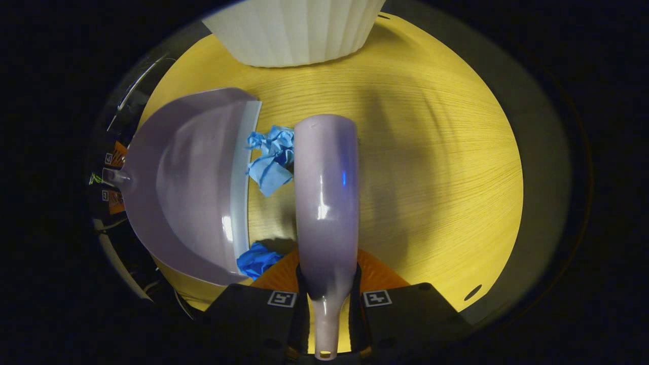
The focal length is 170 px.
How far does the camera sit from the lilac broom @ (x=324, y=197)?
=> about 3.5 inches
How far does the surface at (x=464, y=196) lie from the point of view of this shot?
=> about 6.1 inches
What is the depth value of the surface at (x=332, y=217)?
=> about 3.5 inches
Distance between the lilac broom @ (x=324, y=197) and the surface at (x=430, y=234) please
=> about 6.1 inches
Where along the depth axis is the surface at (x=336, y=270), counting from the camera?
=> about 3.5 inches
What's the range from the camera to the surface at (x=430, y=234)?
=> about 6.1 inches
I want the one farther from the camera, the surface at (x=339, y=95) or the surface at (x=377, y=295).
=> the surface at (x=339, y=95)
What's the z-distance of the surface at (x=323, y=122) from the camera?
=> about 3.4 inches
